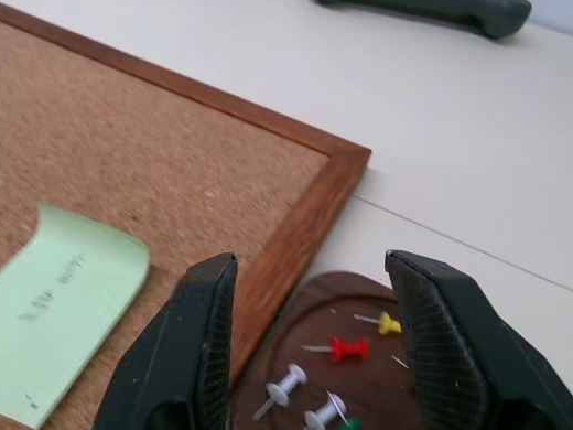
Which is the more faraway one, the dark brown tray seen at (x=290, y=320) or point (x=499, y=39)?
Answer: point (x=499, y=39)
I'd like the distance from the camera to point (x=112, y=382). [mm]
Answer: ~61 mm
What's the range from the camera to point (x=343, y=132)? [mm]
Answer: ~266 mm
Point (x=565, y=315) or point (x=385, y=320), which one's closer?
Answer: point (x=385, y=320)
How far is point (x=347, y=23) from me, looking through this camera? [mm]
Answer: ~391 mm
